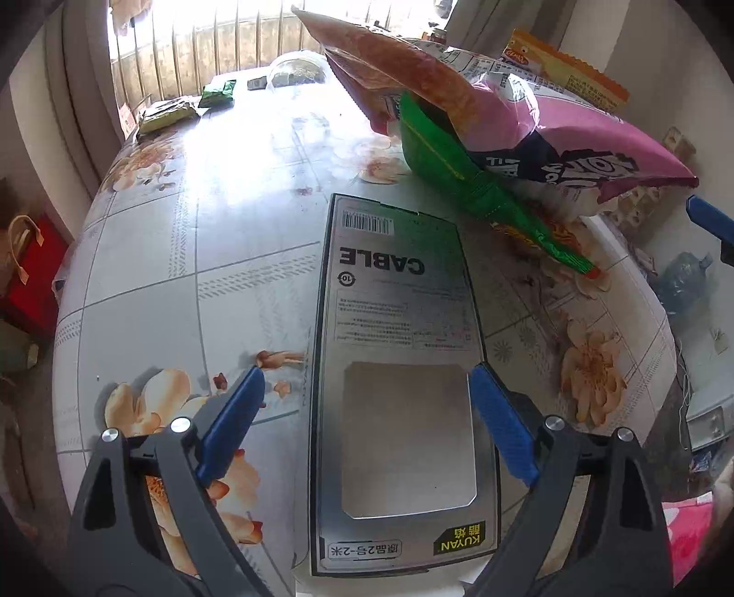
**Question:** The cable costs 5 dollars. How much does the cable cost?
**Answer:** 5 dollars

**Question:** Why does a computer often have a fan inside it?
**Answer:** The fan moves air to keep the computer's parts from getting too hot.

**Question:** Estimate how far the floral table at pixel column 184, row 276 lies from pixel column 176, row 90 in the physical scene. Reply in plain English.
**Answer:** Best guess: 84.9 inches.

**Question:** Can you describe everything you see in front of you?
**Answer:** A silver-grey box with a clear or cut-out window lies between two gripper fingers with blue tips, on a table with a flower pattern. Several colourful snack-style packets, including pink, orange and green ones, are piled towards the right, and a few smaller packets lie at the far end. Behind the table there is a bright window with bars and curtains.

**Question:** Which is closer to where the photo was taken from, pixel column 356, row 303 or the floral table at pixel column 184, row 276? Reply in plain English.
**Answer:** Pixel column 356, row 303 is closest.

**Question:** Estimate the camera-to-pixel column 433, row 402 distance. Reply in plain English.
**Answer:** Maybe 4.1 inches.

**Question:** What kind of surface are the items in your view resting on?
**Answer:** A light table with a floral pattern

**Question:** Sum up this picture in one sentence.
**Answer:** Two blue-tipped gripper fingers are on either side of a grey cable box on a patterned table, with colourful packets beyond it.

